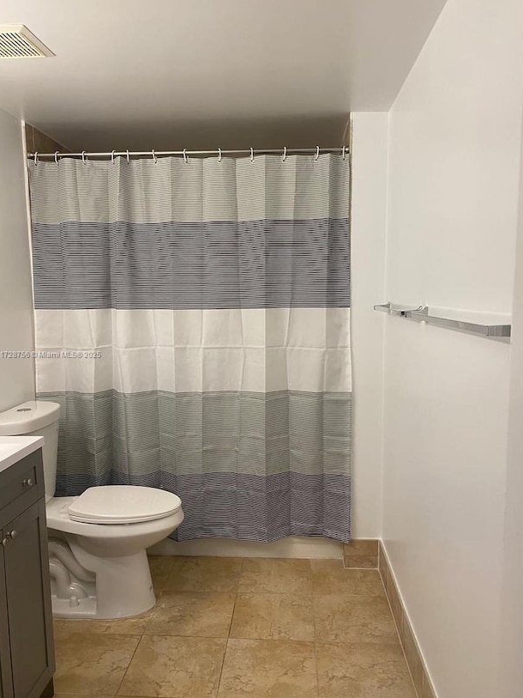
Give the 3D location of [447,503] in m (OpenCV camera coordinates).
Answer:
(0.53, 0.44, 1.64)

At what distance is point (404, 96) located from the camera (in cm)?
230

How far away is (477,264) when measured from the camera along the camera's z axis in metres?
1.39

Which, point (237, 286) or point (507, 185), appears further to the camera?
point (237, 286)

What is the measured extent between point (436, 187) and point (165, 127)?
159 centimetres

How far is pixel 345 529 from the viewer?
9.33 feet

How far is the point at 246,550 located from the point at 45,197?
80.5 inches

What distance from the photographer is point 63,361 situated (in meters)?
2.92

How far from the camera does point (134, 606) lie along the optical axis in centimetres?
250

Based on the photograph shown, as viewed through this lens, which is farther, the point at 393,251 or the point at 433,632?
the point at 393,251

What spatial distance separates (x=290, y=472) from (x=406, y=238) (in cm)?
130

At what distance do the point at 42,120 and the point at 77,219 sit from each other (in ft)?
1.56

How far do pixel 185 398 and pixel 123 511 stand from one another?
0.67 metres

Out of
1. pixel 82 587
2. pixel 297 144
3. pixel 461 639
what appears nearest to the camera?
pixel 461 639

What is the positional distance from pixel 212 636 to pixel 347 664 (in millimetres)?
555

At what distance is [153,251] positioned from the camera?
2.84 m

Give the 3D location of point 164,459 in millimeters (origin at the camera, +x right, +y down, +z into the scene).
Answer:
(-497, 565, 2963)

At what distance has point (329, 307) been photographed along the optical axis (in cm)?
279

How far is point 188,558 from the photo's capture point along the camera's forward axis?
9.89 feet

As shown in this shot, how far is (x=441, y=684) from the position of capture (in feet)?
5.56

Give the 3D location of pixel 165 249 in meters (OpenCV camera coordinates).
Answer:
(-0.47, -0.48, 2.83)

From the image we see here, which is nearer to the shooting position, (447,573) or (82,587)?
(447,573)

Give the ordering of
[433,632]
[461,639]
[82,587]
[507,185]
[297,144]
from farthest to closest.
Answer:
[297,144] > [82,587] > [433,632] > [461,639] > [507,185]
